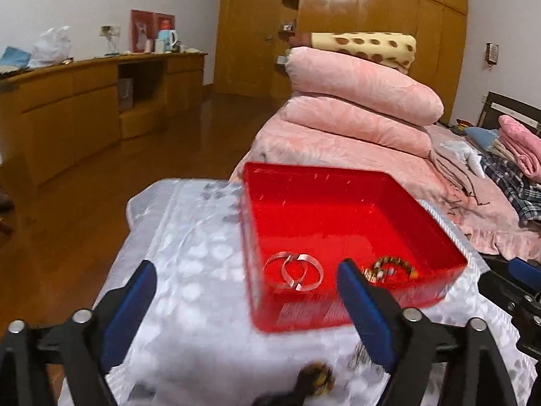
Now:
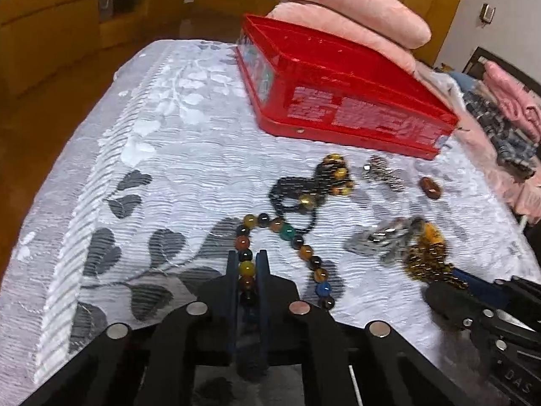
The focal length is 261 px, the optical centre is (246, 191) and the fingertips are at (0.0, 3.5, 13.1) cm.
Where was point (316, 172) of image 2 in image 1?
[296, 384]
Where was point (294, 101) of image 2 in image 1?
[283, 313]
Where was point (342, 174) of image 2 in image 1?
[321, 381]
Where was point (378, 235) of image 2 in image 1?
out of view
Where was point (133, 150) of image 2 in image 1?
[139, 360]
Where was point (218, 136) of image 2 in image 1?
[212, 345]
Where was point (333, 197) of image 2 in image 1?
[311, 399]
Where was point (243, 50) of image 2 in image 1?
[245, 203]
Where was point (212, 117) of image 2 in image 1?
[208, 317]
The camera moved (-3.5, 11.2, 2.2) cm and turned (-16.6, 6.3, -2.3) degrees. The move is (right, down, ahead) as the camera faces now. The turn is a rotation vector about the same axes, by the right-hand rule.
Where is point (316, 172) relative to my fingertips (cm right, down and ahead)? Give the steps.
Match in image 1: (296, 384)
Lens distortion: too large to triangulate
Depth by eye ≈ 17.8 cm
Right of the camera = (x - centre x) * depth / focal length = (316 - 246) * 17.8 / 261 = 4.8 cm
Down from the camera = (y - centre y) * depth / focal length = (172 - 191) * 17.8 / 261 = -1.3 cm
Offset = (right, down, depth) - fingertips = (4.8, -1.3, 17.8) - (0.0, 3.5, 13.1) = (4.8, -4.8, 4.7) cm
If I closed now, would that point be between the fingertips? no
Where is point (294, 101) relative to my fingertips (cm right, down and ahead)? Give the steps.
Match in image 1: (283, 313)
Lens distortion: too large to triangulate
Depth by eye ≈ 19.4 cm
Right of the camera ≈ 3.7 cm
Down from the camera ≈ -7.0 cm
Offset = (right, down, depth) - fingertips = (3.7, -7.0, 19.4) - (0.0, 3.5, 13.1) = (3.7, -10.5, 6.3) cm
If I closed now, would that point be between the fingertips? no
